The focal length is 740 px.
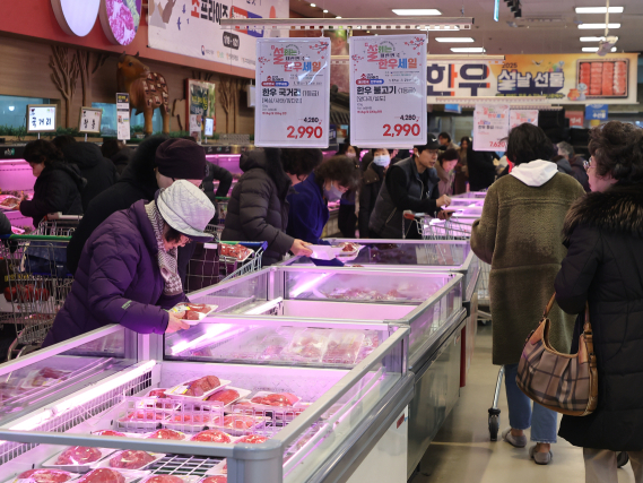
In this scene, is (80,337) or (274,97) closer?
(80,337)

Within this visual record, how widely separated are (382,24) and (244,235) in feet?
6.27

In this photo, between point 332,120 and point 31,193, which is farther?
point 332,120

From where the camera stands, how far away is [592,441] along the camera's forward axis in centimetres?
280

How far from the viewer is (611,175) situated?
2863mm

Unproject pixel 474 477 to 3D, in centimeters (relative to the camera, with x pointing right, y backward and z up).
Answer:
(82, -395, -126)

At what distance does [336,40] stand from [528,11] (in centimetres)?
369

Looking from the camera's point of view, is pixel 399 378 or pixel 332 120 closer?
pixel 399 378

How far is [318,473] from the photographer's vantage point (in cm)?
190

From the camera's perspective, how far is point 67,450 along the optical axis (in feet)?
6.65

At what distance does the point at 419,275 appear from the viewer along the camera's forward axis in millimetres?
3987

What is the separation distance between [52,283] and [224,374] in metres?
2.23

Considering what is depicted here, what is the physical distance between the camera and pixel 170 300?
2835mm

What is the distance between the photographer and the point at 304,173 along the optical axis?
4549 mm

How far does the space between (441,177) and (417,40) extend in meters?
4.70

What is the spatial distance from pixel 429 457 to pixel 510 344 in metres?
0.83

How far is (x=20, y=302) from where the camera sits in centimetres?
459

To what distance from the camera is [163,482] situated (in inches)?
76.4

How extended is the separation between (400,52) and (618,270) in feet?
9.06

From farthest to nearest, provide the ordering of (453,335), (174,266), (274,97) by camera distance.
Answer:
(274,97) > (453,335) > (174,266)

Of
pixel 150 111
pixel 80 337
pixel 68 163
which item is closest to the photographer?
pixel 80 337

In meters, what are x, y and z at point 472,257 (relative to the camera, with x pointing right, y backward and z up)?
(0.96, -4.66, -0.10)

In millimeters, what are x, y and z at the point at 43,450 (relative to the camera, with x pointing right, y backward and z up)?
(-757, -2025, -570)
